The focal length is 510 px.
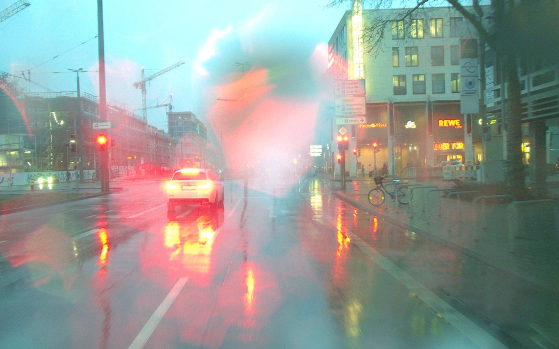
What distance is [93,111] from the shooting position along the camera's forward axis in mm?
32085

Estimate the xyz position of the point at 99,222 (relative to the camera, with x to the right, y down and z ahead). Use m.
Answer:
(-11.49, 2.94, 32.37)

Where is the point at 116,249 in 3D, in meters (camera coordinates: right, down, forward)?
(-10.50, 4.57, 32.69)

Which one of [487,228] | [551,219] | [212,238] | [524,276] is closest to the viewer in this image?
[524,276]

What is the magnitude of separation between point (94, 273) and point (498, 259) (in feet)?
94.0

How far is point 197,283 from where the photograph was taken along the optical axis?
23.0 ft

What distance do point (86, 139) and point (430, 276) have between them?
28803 millimetres

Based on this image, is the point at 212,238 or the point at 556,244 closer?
the point at 556,244

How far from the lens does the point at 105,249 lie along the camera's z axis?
32450mm

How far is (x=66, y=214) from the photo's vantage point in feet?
104

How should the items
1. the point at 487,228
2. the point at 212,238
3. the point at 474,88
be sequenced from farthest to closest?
the point at 474,88, the point at 212,238, the point at 487,228

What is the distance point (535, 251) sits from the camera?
8.91m

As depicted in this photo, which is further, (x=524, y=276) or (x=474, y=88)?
(x=474, y=88)

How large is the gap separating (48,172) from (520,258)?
3479 centimetres

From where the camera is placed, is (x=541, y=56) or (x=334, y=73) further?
(x=334, y=73)

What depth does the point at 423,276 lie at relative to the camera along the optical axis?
7321mm

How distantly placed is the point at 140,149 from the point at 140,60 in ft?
17.7

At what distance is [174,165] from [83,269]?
17.4 m

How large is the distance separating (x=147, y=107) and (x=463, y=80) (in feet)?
64.4

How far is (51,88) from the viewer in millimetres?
30988

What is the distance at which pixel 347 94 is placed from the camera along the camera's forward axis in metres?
32.9

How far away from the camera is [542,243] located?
31.6 feet

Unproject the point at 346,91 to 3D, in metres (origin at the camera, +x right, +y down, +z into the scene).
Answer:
(4.32, -5.14, 32.88)
